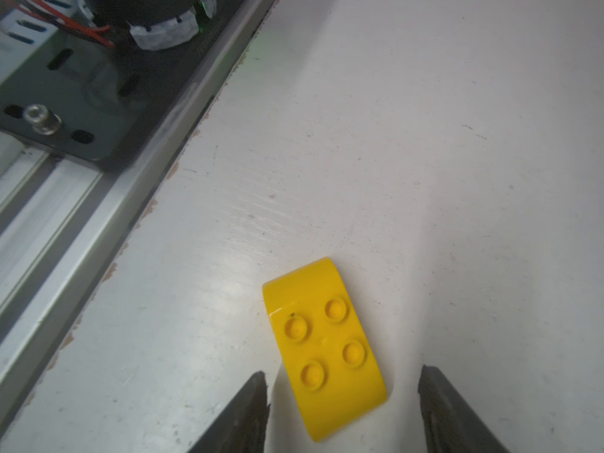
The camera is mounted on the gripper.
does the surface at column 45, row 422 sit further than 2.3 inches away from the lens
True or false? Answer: true
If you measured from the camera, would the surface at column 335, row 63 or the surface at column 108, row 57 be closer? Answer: surface at column 108, row 57
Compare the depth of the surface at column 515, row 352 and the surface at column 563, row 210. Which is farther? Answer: surface at column 563, row 210
